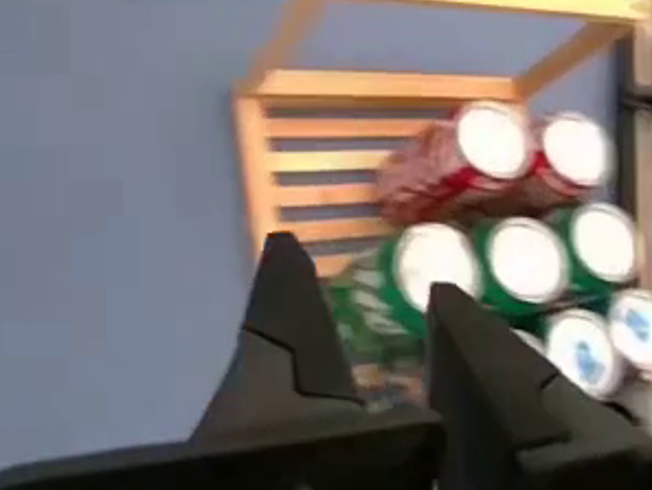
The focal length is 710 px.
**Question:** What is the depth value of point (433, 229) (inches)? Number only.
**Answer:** 16.4

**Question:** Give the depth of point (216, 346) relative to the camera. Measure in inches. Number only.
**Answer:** 19.0

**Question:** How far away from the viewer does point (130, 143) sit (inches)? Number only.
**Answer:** 19.4

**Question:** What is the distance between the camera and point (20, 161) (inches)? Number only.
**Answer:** 18.3

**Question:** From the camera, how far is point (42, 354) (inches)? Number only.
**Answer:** 17.5

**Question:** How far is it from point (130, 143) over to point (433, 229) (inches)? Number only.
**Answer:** 8.7

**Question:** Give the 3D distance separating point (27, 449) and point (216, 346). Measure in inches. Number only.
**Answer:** 4.9

